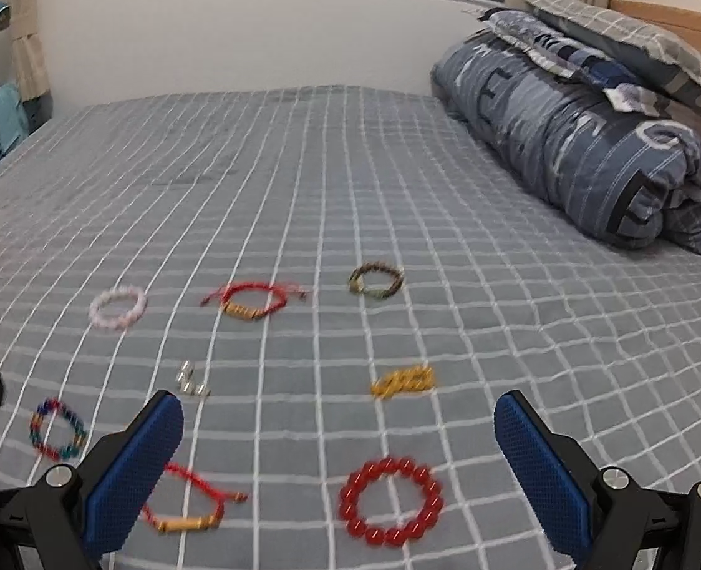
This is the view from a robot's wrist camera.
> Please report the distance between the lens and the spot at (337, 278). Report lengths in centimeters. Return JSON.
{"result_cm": 43.8}
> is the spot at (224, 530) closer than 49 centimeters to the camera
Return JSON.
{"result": true}
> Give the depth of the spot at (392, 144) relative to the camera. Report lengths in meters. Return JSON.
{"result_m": 0.886}
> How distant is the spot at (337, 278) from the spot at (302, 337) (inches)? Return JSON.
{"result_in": 4.0}
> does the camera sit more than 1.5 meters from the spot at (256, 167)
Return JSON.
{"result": false}
